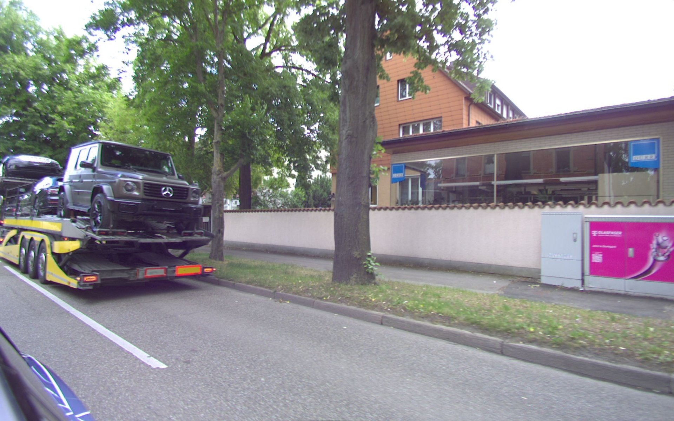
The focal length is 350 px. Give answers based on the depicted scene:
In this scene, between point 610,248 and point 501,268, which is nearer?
point 610,248

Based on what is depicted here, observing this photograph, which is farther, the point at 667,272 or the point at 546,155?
the point at 546,155

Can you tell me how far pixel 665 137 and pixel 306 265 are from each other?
9.93 metres

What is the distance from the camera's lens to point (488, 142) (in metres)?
11.3

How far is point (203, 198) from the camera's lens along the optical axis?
673 cm

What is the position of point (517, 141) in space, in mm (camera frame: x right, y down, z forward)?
(5666, -2022, 10676)

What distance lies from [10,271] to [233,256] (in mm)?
6454

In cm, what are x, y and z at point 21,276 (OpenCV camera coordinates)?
(-793, 168, 894)

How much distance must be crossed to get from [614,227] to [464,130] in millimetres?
5179

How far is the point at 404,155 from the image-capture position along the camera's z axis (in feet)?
43.4

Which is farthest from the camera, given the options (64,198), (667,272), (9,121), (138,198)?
(9,121)

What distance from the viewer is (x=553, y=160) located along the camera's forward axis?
13.6 m

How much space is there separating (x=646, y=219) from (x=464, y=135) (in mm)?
5475

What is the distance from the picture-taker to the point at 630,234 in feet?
22.3

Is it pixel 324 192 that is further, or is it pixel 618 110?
pixel 324 192

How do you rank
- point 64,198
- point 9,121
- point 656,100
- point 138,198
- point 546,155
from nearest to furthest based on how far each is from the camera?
1. point 138,198
2. point 656,100
3. point 64,198
4. point 546,155
5. point 9,121

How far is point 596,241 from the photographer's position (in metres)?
7.14

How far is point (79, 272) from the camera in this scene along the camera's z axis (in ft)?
22.4

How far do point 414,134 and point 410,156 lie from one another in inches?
32.3

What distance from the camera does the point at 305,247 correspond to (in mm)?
13439

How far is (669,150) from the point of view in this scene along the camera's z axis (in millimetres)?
8459

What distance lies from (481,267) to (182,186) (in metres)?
7.45

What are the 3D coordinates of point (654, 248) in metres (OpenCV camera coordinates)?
(6.06, 0.71, 6.57)
